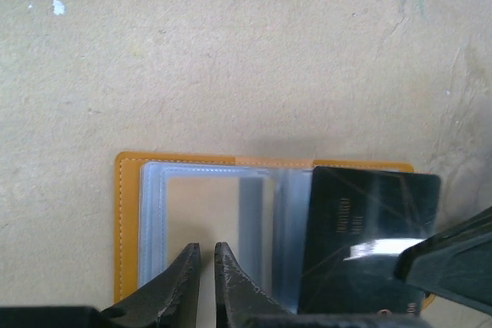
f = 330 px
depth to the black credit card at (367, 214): 14.0cm
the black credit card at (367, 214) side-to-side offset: 6.9cm to the right
